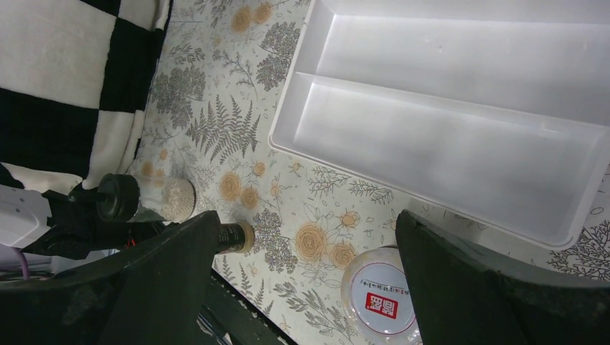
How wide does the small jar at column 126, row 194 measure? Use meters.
Probably around 0.079 m.
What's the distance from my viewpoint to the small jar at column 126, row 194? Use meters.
Looks like 0.382 m.
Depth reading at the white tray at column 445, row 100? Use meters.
Roughly 0.263 m from the viewpoint.
